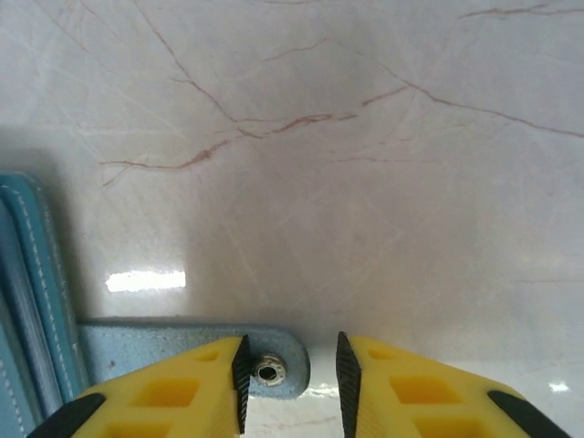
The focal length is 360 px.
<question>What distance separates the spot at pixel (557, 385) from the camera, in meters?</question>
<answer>0.098 meters.</answer>
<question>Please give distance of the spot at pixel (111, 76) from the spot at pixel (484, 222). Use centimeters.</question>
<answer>8.8 centimeters.</answer>
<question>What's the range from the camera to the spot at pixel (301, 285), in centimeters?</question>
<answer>8.9 centimeters.</answer>
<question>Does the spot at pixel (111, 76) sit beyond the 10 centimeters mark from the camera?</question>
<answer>Nope.</answer>
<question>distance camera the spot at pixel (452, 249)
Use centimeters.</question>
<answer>8.5 centimeters.</answer>
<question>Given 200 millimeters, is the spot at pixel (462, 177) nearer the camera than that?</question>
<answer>Yep.</answer>
